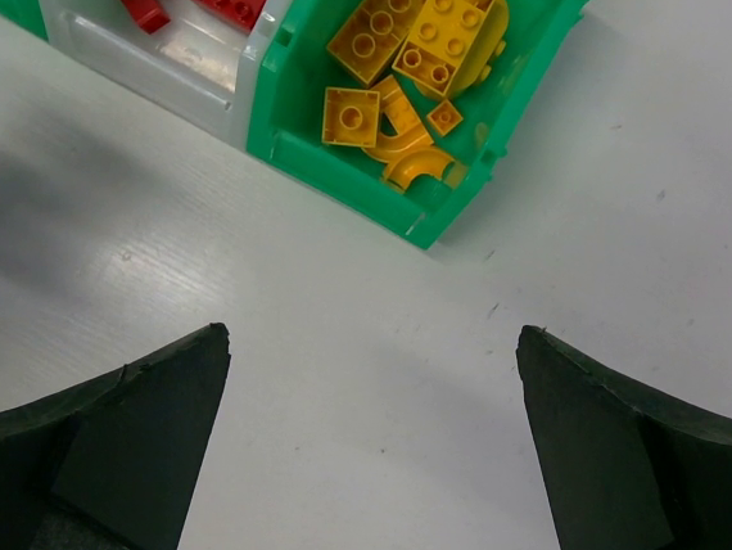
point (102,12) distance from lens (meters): 0.29
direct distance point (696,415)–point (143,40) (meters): 0.34
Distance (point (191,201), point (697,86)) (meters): 0.33
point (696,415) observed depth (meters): 0.08
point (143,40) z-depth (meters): 0.31
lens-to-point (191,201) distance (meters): 0.33
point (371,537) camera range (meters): 0.36
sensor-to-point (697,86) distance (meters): 0.31
